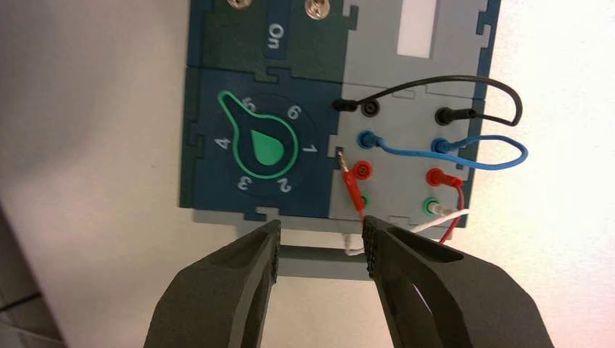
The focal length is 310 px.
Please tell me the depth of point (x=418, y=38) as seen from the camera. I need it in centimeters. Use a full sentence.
Along the camera's viewing axis, point (x=418, y=38) is 21.9 centimetres out.
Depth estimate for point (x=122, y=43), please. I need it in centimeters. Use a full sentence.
Point (x=122, y=43) appears at a camera distance of 28.4 centimetres.
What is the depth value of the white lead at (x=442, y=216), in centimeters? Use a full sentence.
Seen from the camera, the white lead at (x=442, y=216) lies at a depth of 23.3 centimetres.
